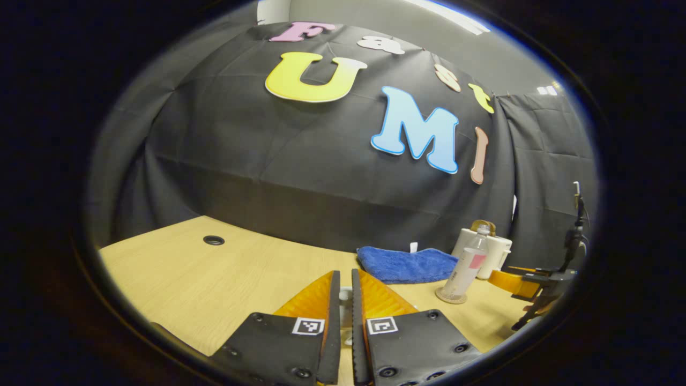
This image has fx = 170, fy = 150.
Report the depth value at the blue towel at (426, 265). 44.5 centimeters
